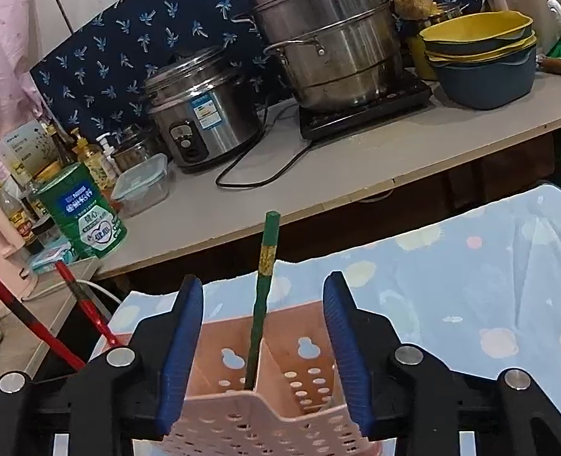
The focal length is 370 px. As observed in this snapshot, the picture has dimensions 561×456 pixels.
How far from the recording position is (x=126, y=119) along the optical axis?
3.761 feet

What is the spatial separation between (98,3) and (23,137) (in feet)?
1.692

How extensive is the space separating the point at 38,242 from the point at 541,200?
115.4 centimetres

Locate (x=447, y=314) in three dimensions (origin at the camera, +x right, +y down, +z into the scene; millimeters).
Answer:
(167, 89, 345)

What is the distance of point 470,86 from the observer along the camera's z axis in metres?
0.576

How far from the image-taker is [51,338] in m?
0.216

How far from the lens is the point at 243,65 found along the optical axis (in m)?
1.022

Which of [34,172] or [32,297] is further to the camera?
[34,172]

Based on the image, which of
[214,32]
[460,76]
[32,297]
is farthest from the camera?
[214,32]

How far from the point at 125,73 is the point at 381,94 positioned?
2.611 ft

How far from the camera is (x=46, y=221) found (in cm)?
83.4

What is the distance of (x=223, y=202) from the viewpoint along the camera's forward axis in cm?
71.1

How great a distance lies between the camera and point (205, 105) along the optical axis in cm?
80.1

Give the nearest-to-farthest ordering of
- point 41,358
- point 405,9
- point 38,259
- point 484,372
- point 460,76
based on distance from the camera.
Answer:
point 484,372 < point 41,358 < point 460,76 < point 405,9 < point 38,259

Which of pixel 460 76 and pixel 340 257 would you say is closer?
pixel 340 257

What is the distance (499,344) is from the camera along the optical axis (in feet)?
0.950

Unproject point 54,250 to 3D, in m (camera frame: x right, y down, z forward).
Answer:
(-0.528, 0.063, 0.769)

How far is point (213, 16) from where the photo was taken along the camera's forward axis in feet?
3.034

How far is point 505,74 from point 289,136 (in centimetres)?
50.3

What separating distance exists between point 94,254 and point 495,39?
33.85 inches

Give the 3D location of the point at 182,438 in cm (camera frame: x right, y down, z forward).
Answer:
(-6.9, 15.7, 23.9)

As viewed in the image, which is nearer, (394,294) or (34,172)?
(394,294)

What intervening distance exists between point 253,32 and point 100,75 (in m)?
0.516
